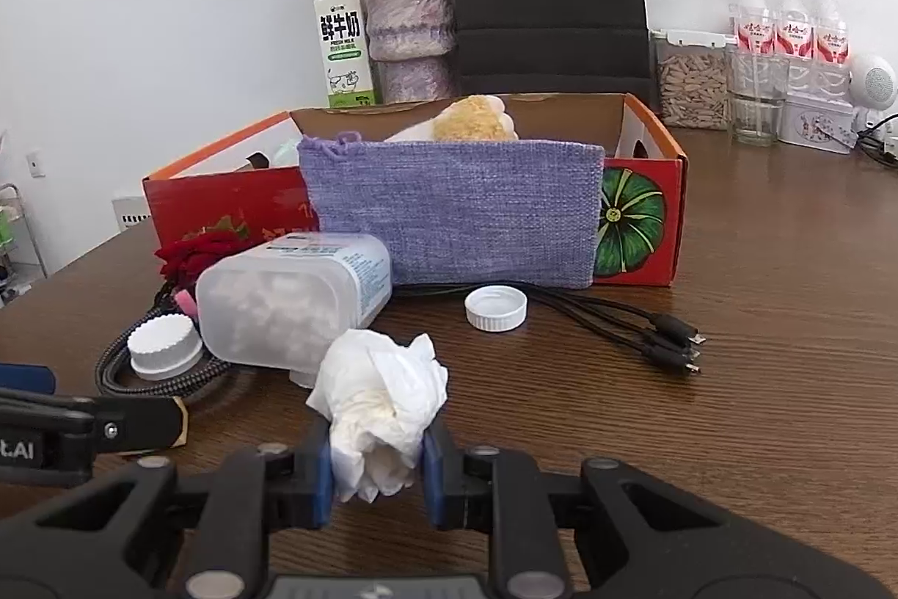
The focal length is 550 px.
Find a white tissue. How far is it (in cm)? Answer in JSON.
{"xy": [378, 390], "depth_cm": 13.2}
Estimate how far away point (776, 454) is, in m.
0.16
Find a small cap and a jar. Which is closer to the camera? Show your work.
Small cap: pixel (493, 308), depth: about 26.1 cm
Jar: pixel (692, 62), depth: about 54.8 cm
Comparison: 26.1 < 54.8
Closer: small cap
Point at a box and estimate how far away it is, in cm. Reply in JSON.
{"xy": [212, 189], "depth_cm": 32.1}
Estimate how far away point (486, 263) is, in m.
0.27
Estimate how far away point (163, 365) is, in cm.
25.8
